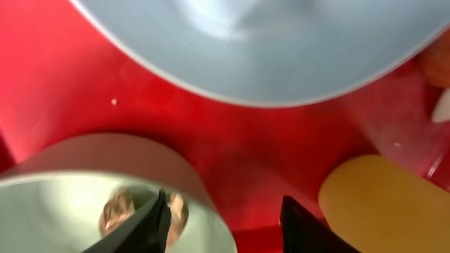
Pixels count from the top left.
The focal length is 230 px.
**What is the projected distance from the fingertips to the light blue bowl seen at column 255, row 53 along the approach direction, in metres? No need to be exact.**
0.03

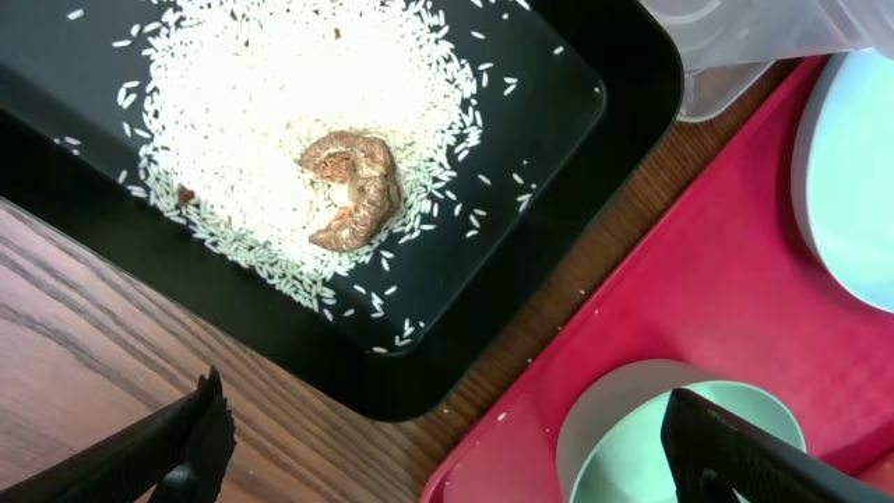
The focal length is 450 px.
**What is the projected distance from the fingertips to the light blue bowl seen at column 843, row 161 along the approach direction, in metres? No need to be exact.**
0.16

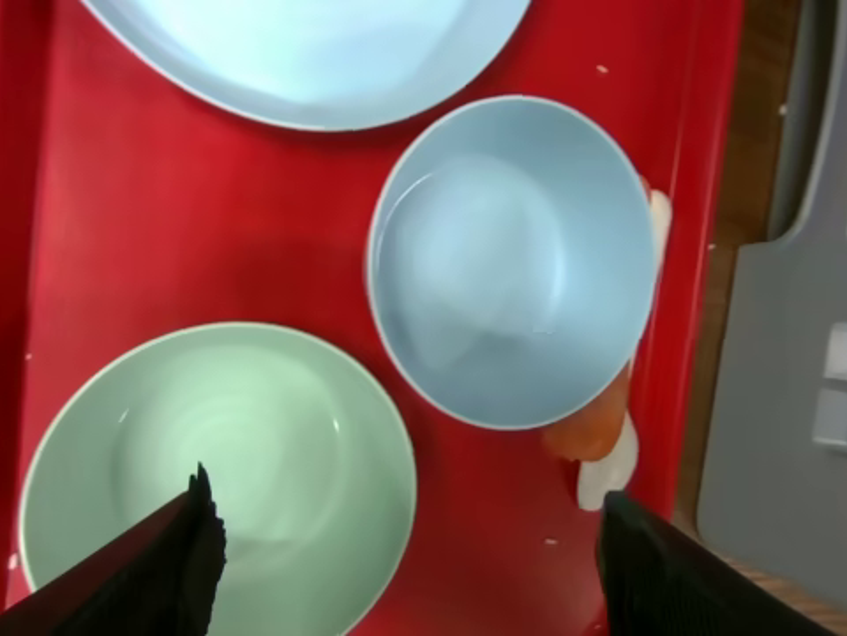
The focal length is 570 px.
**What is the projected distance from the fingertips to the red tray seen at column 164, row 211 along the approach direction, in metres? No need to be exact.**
0.13

